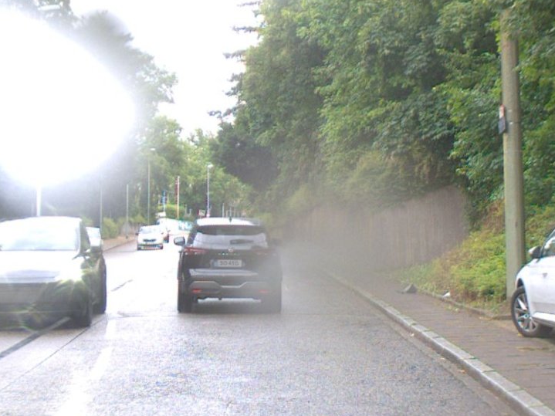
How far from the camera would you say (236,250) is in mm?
20722

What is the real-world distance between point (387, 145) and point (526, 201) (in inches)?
396

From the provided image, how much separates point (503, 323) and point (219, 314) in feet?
17.4

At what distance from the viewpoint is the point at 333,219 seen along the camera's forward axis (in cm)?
5588

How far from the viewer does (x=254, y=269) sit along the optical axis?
20.9 metres

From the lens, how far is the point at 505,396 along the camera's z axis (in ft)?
37.5

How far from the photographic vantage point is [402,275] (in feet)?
102

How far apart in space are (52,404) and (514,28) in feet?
28.9

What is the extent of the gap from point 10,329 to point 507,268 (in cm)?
830

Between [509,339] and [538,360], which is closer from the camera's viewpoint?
[538,360]

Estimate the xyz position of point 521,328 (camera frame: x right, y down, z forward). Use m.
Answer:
(3.22, 1.51, 16.42)

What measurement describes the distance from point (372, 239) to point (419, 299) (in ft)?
50.4

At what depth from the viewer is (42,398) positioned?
11043 mm

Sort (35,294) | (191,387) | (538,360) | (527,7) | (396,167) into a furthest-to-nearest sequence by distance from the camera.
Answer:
1. (396,167)
2. (35,294)
3. (527,7)
4. (538,360)
5. (191,387)

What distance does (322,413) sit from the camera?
10.2m

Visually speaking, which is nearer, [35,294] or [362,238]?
[35,294]

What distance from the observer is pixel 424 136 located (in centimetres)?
3256

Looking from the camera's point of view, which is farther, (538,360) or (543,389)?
(538,360)

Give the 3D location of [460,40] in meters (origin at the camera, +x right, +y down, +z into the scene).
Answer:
(4.74, -4.13, 32.22)

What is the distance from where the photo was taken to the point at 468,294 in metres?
22.3

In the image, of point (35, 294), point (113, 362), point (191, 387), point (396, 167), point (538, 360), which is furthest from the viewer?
point (396, 167)

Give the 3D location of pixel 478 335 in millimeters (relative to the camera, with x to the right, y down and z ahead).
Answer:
(2588, 1571, 16062)

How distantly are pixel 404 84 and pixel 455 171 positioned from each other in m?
5.40
